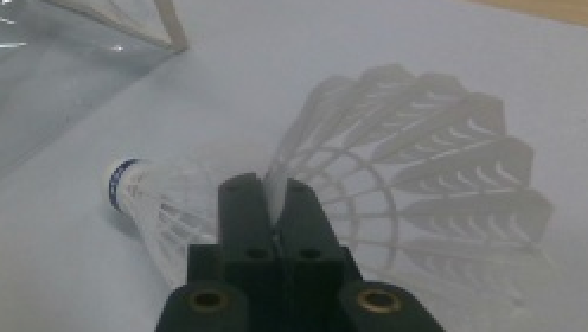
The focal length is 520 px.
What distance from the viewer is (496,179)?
0.171 metres

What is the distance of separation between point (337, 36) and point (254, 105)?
0.075m

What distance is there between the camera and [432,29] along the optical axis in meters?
0.313

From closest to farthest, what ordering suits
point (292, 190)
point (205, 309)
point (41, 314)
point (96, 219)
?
1. point (205, 309)
2. point (292, 190)
3. point (41, 314)
4. point (96, 219)

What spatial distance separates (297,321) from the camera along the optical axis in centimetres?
8.0

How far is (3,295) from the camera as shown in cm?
20.2

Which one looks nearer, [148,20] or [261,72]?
[261,72]

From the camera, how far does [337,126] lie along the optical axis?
171 millimetres

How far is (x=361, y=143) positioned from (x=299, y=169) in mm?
21

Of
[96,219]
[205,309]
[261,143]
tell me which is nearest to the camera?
[205,309]

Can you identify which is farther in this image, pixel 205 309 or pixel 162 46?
pixel 162 46

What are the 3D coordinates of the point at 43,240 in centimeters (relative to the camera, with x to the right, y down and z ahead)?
(-11.5, 3.4, 22.2)

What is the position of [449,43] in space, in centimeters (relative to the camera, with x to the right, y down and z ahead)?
(8.4, -6.7, 30.2)

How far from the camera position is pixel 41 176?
25.2cm

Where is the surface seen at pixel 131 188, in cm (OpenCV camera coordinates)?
(-6.8, 0.9, 20.7)

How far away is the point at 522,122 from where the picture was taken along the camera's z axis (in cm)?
25.5

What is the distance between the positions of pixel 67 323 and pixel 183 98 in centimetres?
14.3

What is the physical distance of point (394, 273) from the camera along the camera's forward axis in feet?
0.519

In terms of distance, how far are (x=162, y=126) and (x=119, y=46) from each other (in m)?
0.096

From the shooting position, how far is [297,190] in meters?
0.118

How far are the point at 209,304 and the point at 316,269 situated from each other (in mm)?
18

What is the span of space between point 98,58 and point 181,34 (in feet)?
0.194

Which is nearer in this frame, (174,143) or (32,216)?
(32,216)
